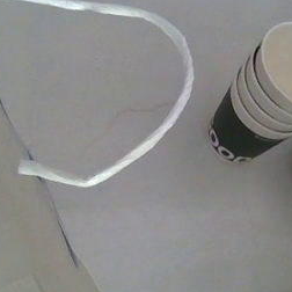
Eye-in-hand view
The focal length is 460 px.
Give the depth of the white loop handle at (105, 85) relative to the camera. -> about 508 mm
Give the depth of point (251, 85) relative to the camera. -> about 388 mm
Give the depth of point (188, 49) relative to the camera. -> about 541 mm
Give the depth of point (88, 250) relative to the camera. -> about 432 mm
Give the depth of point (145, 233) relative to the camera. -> about 451 mm
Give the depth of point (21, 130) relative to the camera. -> about 465 mm
